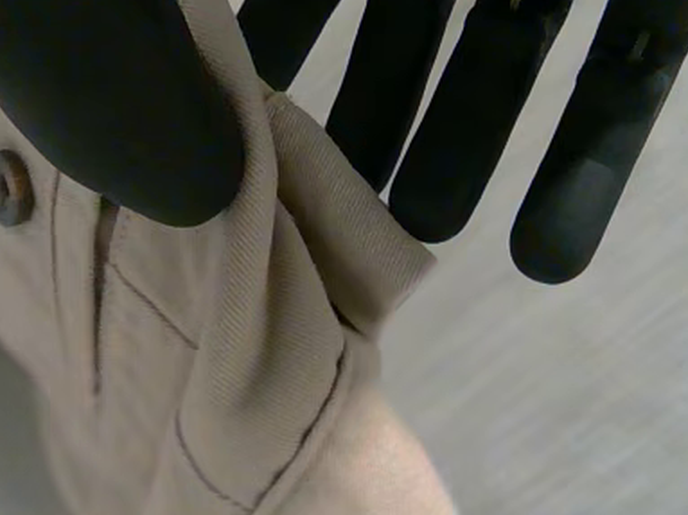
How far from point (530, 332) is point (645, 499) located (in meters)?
0.138

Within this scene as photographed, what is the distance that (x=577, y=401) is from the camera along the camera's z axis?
508mm

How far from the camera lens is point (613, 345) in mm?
506

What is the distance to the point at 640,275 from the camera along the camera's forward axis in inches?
19.86

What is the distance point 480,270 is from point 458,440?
128 millimetres

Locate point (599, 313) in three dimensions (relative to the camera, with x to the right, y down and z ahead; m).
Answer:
(0.182, 0.040, 0.509)

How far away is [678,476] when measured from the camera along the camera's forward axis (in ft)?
1.606

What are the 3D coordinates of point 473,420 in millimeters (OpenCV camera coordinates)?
(95, 121, 525)

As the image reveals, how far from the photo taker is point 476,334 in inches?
20.84

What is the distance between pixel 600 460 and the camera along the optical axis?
50.2cm

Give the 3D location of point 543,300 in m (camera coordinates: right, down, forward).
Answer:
(0.145, 0.031, 0.519)

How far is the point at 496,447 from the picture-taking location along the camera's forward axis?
51.9cm

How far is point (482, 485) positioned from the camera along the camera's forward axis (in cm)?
52.0

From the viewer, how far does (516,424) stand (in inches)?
20.36
